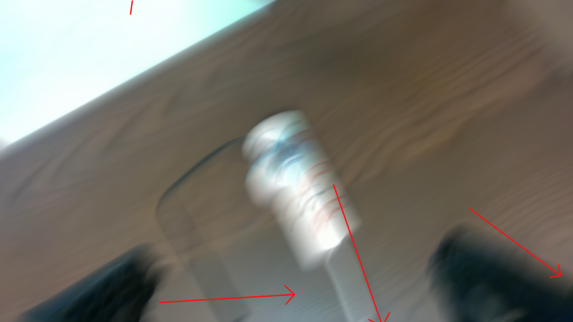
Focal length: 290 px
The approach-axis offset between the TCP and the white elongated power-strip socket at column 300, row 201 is 27.5 centimeters.
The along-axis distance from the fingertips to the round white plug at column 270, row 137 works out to 33.1 centimeters.
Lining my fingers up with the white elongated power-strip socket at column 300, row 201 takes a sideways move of 2.1 centimeters right.
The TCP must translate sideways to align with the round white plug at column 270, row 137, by 2.1 centimeters left.
